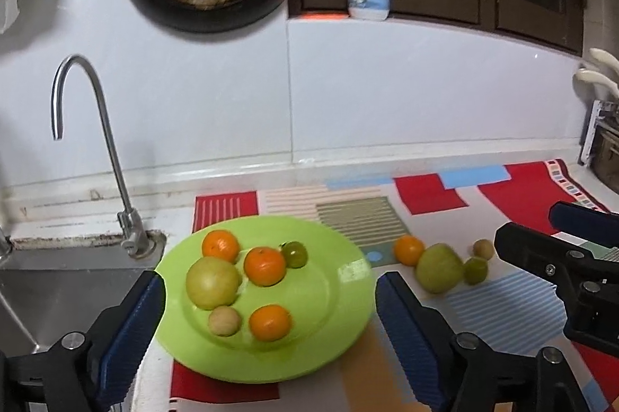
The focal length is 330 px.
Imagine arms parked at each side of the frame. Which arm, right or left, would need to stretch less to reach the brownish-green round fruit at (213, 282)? Left
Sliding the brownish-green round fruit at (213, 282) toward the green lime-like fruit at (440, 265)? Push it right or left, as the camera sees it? Right
